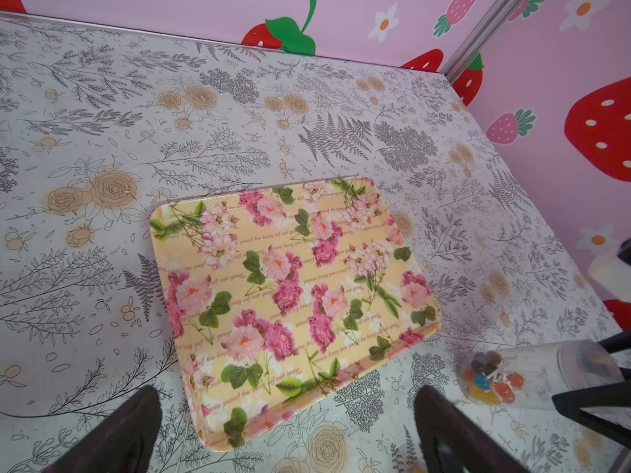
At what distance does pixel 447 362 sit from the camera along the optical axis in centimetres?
33.0

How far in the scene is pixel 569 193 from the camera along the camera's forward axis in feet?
1.960

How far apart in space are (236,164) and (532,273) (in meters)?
0.508

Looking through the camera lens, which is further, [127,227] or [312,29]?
[312,29]

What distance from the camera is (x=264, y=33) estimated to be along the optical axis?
0.458 metres

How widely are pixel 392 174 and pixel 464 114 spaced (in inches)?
13.24

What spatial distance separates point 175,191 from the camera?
276 mm

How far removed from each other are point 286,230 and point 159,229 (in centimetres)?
13.3

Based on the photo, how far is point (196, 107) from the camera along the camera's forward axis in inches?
13.25

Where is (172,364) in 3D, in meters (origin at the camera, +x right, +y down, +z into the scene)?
(-0.122, 0.101, 0.211)

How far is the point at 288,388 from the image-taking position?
23.9 centimetres

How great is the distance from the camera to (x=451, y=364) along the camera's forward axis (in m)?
0.332

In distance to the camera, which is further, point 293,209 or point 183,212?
point 293,209

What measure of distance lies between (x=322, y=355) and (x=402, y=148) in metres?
0.365

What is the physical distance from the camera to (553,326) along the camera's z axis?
442 mm

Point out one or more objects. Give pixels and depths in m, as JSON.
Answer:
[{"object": "jar", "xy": [534, 377], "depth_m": 0.267}, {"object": "tray", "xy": [289, 287], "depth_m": 0.279}]

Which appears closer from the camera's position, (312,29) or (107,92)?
(107,92)

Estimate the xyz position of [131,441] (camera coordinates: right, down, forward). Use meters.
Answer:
(-0.054, 0.056, 0.070)
